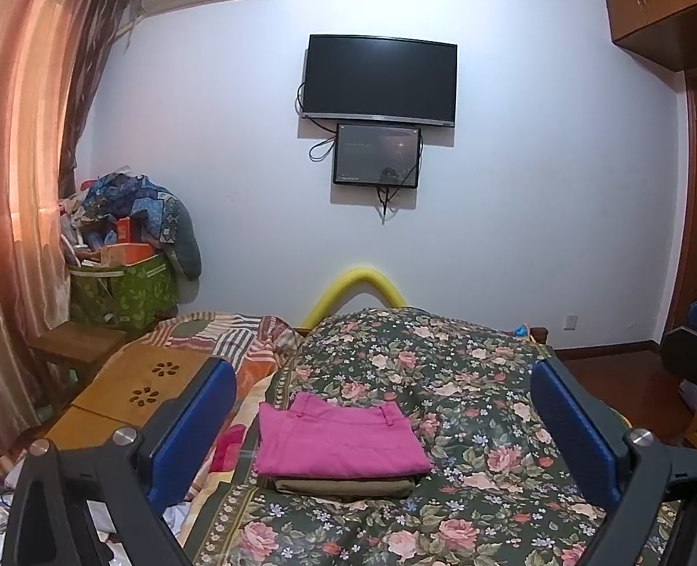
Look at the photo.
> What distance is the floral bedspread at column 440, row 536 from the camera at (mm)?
Depth: 342 millimetres.
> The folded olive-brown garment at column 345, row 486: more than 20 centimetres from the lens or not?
yes
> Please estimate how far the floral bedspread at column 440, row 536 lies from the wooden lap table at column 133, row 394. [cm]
Somewhere around 72.8 centimetres.
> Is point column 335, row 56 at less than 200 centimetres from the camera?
yes
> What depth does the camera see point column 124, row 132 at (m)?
Close to 1.619 metres.
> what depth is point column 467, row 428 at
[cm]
Depth: 57.7 centimetres.
